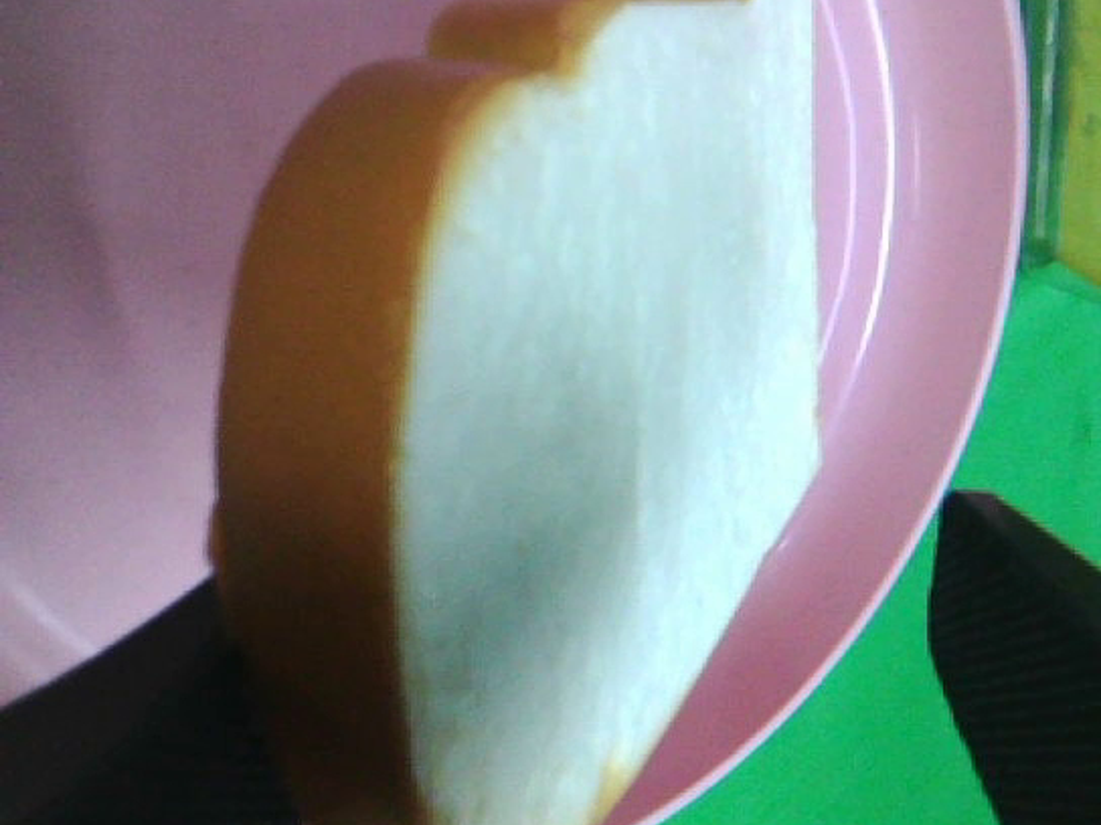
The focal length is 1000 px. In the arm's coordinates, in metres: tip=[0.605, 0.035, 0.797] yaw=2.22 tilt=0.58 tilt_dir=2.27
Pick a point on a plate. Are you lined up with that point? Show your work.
Plate: pixel (187, 5)
Where the gripper would land: (440, 393)
Error right in the picture ≈ -0.032 m
Error up in the picture ≈ 0.062 m
Picture right, in the arm's axes = (cos(yaw), sin(yaw)) = (cos(2.22), sin(2.22)) = (-0.605, 0.797)
Picture up, in the arm's axes = (-sin(yaw), cos(yaw)) = (-0.797, -0.605)
Move = error right * picture right + error up * picture up = -0.032 * (-0.605, 0.797) + 0.062 * (-0.797, -0.605) = (-0.030, -0.063) m
Target = tip + move = (0.605, 0.035) + (-0.030, -0.063) = (0.575, -0.028) m
Distance to move = sqrt((-0.030)^2 + (-0.063)^2) = 0.070 m
Lined up (within 0.02 m)? 0.070 >= 0.02, so no
